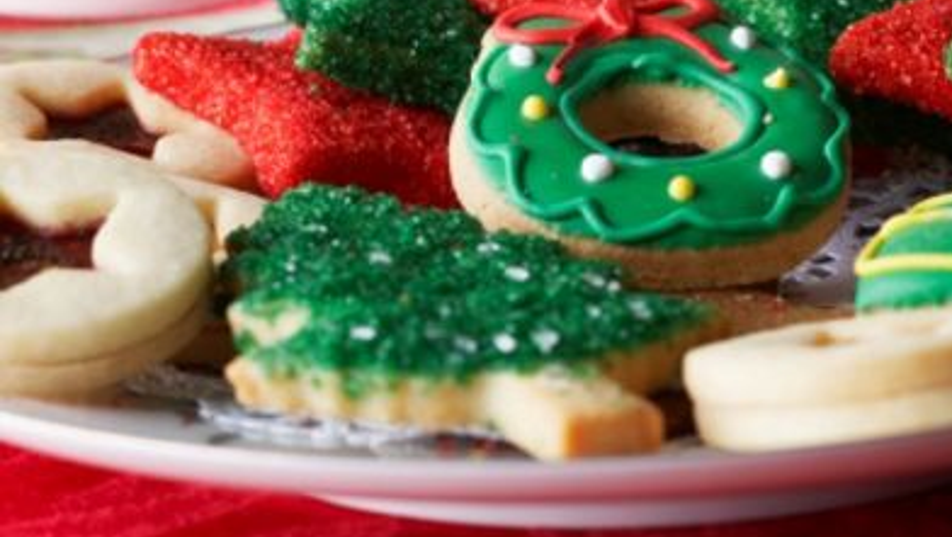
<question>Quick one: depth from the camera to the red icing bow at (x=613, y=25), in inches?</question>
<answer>24.7 inches</answer>
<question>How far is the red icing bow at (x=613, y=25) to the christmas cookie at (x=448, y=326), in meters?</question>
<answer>0.122 meters</answer>
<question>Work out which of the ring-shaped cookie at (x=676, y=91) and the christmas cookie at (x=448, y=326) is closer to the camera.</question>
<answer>the christmas cookie</answer>
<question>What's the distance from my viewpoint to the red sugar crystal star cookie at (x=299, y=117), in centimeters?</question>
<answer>61.6 centimeters</answer>
